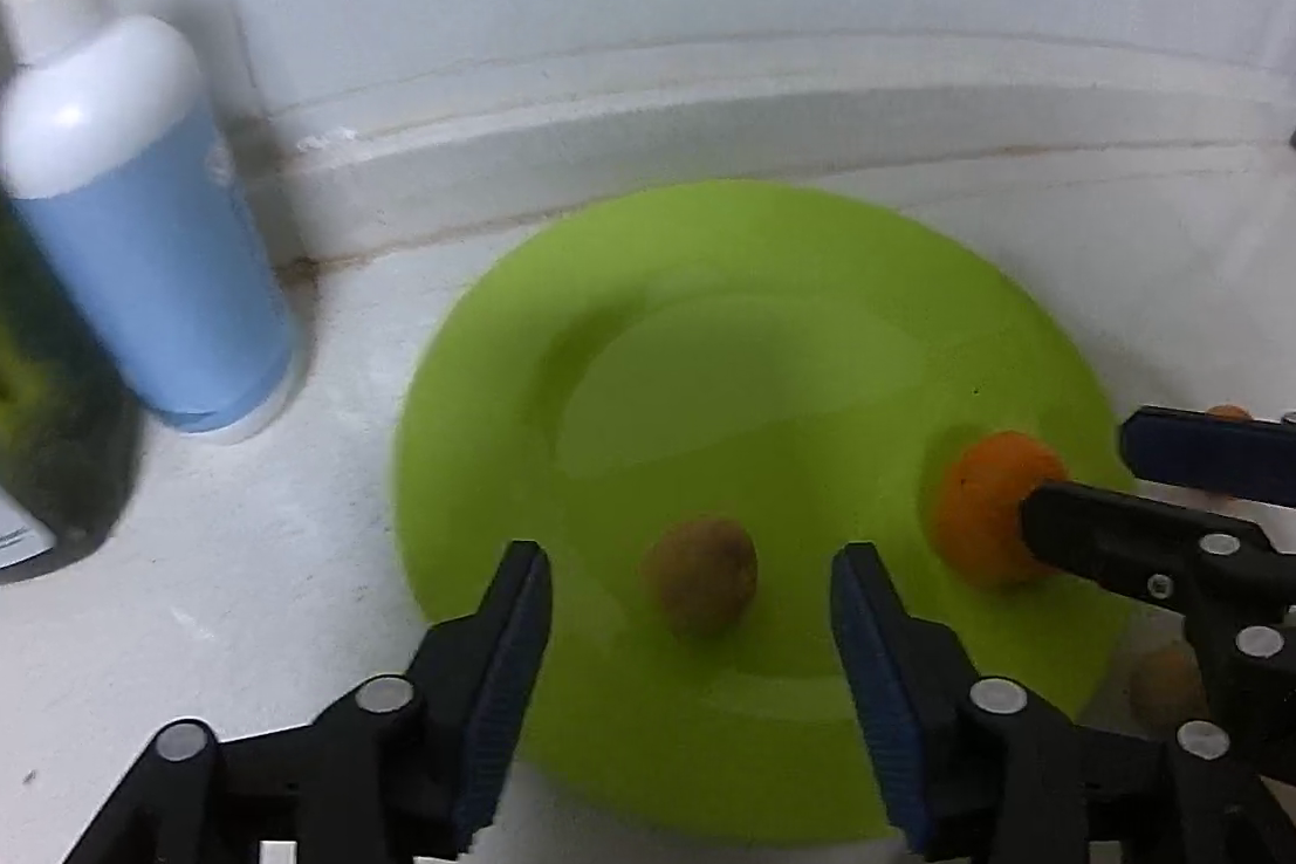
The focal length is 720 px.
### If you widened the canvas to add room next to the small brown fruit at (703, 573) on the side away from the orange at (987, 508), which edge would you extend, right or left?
Left.

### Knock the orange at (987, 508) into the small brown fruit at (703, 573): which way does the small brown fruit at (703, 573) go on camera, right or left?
Left.

